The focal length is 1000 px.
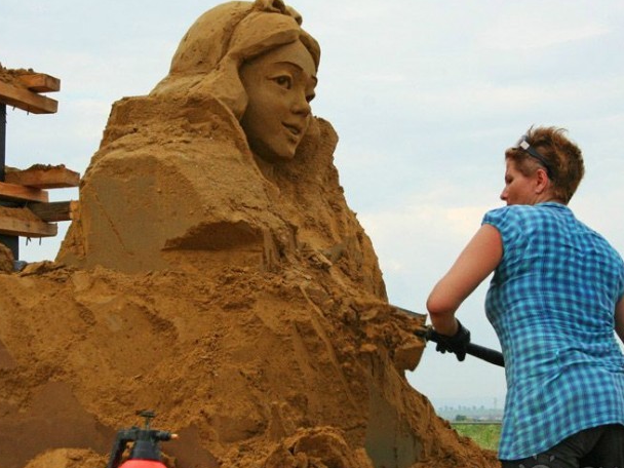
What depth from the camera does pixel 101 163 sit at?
4676 mm

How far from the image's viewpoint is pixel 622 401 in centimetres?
285

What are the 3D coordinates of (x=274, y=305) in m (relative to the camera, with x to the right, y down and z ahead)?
(-0.16, 0.30, 4.26)

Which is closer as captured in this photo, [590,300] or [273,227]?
[590,300]

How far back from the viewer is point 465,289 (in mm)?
2908

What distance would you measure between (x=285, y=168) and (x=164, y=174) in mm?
1313

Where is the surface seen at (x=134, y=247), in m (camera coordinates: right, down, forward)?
(-0.80, 0.06, 4.53)

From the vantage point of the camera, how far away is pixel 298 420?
416 cm

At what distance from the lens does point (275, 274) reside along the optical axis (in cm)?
444

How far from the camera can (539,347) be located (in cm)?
287

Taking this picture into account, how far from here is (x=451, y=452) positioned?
16.7 feet

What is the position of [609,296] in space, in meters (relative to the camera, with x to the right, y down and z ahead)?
(0.90, 0.19, 3.03)

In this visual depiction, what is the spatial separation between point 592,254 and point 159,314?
1.97m

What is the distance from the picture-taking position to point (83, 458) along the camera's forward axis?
3.92 metres

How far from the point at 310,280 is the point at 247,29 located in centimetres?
142

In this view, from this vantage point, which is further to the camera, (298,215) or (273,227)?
(298,215)

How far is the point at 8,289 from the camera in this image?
431 centimetres

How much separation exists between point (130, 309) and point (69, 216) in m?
5.66

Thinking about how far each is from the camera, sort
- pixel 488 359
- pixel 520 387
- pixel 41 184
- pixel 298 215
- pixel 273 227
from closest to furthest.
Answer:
1. pixel 520 387
2. pixel 488 359
3. pixel 273 227
4. pixel 298 215
5. pixel 41 184

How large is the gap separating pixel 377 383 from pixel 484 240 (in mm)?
1773

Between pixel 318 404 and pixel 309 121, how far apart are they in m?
1.93

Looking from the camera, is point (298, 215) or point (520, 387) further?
point (298, 215)

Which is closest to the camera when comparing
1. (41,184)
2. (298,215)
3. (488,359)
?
(488,359)
